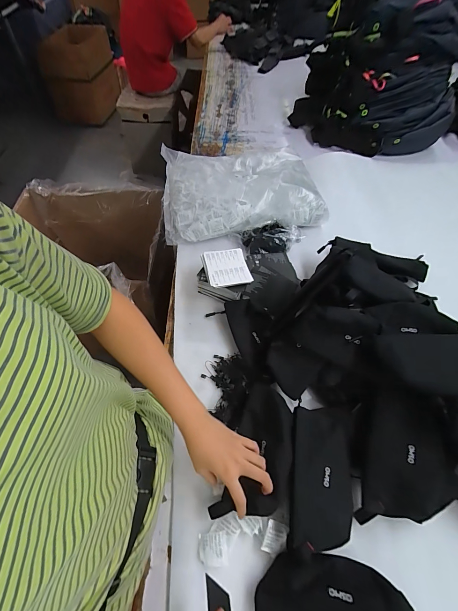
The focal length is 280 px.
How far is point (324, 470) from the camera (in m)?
0.427
